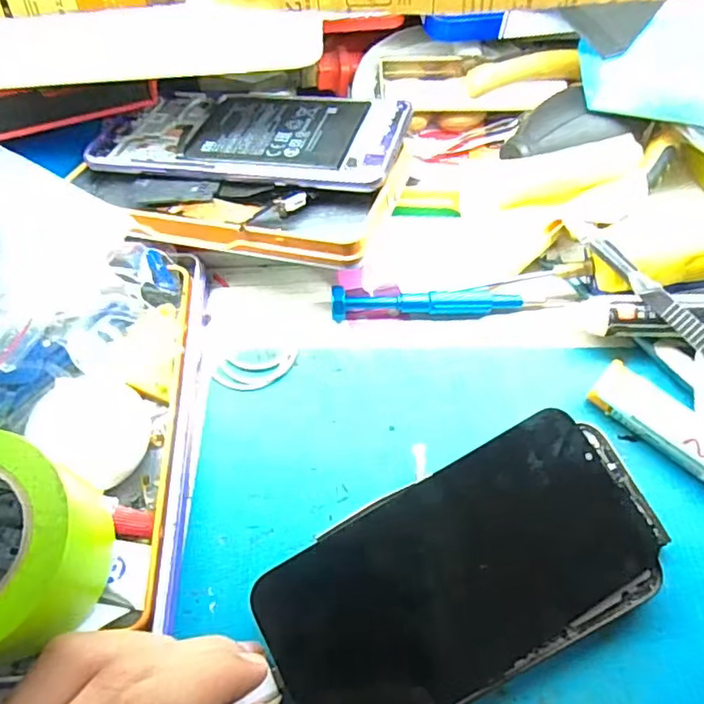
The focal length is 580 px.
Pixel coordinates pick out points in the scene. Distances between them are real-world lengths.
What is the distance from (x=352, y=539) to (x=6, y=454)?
0.386 ft

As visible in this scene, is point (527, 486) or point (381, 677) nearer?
point (381, 677)

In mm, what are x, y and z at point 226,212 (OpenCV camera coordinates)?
(-57, -63, 264)

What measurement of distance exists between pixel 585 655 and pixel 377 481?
98 mm

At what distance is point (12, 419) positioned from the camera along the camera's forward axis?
0.238 meters

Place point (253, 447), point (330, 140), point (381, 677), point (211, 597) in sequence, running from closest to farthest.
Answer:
point (381, 677) < point (211, 597) < point (253, 447) < point (330, 140)

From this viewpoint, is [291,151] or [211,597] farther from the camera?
[291,151]

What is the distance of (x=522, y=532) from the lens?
8.45 inches

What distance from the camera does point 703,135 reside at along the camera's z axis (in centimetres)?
27.4

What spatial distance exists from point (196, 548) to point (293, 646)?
0.189 feet

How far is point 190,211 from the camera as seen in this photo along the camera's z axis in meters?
0.274

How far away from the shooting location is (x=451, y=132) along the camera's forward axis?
34.1cm

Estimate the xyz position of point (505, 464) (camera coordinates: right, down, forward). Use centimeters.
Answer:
(5.9, 4.3, 22.2)

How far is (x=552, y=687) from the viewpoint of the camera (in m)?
0.204

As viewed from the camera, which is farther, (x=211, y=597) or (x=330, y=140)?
(x=330, y=140)

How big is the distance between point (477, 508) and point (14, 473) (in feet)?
0.512

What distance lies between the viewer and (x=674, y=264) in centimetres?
25.7

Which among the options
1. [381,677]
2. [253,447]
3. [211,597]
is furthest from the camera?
[253,447]

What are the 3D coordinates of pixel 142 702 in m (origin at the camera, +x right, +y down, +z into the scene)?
(-0.052, 0.087, 0.143)

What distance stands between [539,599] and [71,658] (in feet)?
0.499

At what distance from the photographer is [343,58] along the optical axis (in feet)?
1.086

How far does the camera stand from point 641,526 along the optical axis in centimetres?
21.8

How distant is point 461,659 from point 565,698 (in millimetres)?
41
